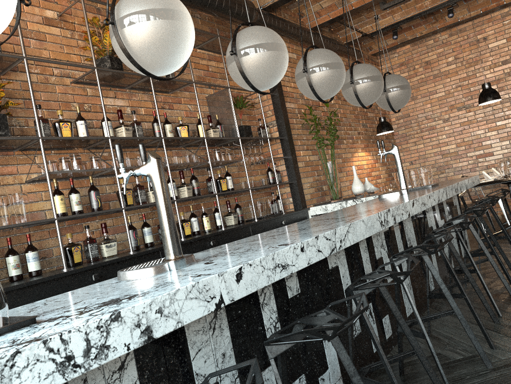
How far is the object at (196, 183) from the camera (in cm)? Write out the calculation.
Endpoints: (191, 168), (197, 195)
Physical span ≈ 28.1 cm
Span in pixels = √((197 − 191)² + (195 − 168)²) = 28 px
Focal length ≈ 440 px
Distance = focal length × physical span / span in pixels = 440 × 28.1 / 28 = 441.6 cm
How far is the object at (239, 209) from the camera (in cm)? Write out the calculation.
Endpoints: (235, 198), (243, 223)
Physical span ≈ 29.5 cm
Span in pixels = √((243 − 235)² + (223 − 198)²) = 26 px
Distance = focal length × physical span / span in pixels = 440 × 29.5 / 26 = 499.2 cm
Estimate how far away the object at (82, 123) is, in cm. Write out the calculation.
Endpoints: (76, 104), (84, 137)
Physical span ≈ 27.2 cm
Span in pixels = √((84 − 76)² + (137 − 104)²) = 34 px
Distance = focal length × physical span / span in pixels = 440 × 27.2 / 34 = 352.0 cm
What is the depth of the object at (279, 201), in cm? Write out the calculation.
Endpoints: (277, 192), (281, 213)
Physical span ≈ 26.9 cm
Span in pixels = √((281 − 277)² + (213 − 192)²) = 21 px
Distance = focal length × physical span / span in pixels = 440 × 26.9 / 21 = 563.6 cm
